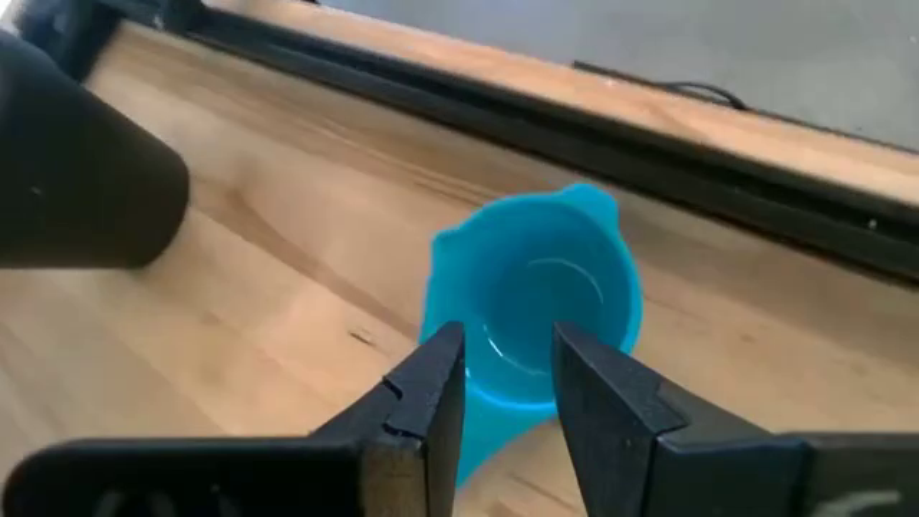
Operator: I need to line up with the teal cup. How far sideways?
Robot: 1.5 centimeters to the right.
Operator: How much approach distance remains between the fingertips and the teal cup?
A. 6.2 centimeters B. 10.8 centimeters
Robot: A
